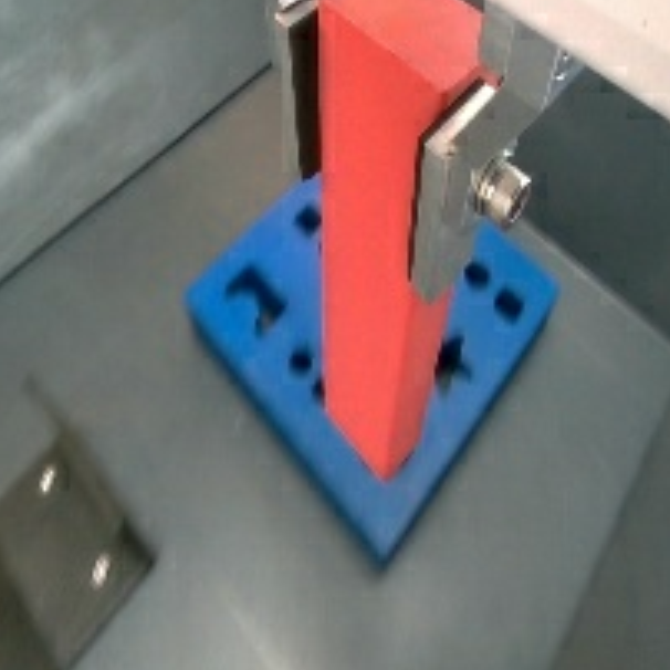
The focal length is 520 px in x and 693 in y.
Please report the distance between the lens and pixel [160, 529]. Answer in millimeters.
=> 412 mm.
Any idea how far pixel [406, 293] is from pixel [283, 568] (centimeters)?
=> 29.0 cm.
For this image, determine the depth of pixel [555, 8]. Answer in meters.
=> 0.069 m.
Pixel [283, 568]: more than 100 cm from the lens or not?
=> No.
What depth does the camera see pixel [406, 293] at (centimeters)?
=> 15.3 cm.
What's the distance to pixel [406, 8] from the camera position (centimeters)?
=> 11.7 cm.
